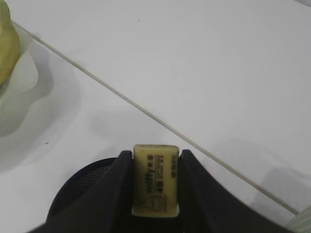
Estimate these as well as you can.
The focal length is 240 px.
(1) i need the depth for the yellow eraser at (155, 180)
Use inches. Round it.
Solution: Approximately 4 in.
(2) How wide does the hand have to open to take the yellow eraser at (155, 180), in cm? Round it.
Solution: 2 cm
